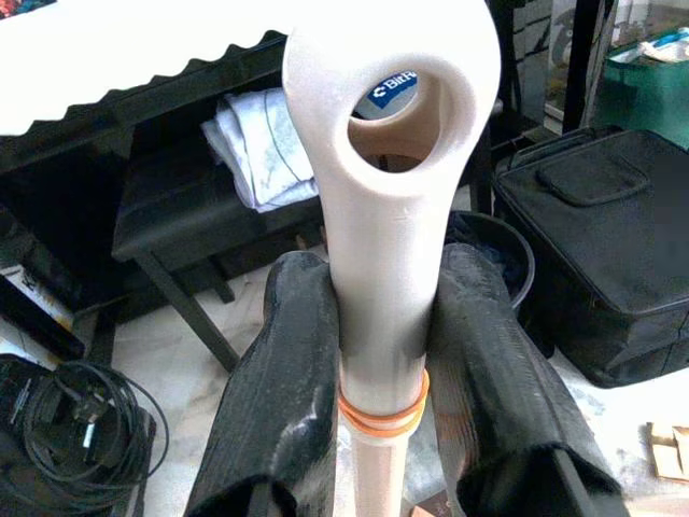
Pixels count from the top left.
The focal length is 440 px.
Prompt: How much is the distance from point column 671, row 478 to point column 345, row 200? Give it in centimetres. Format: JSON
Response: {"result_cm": 85.9}

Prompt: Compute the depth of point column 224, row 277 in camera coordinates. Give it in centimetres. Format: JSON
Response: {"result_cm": 115.3}

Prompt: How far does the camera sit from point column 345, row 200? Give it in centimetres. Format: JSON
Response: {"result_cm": 6.7}

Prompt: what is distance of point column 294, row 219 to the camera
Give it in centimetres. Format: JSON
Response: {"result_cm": 72.8}

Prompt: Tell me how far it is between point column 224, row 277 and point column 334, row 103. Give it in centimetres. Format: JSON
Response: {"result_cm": 114.4}

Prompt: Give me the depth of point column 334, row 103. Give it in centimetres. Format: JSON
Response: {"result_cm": 6.0}

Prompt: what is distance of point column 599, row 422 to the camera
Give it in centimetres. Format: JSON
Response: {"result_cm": 75.6}

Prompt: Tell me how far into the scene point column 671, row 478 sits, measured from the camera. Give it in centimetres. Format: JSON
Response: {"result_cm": 67.2}

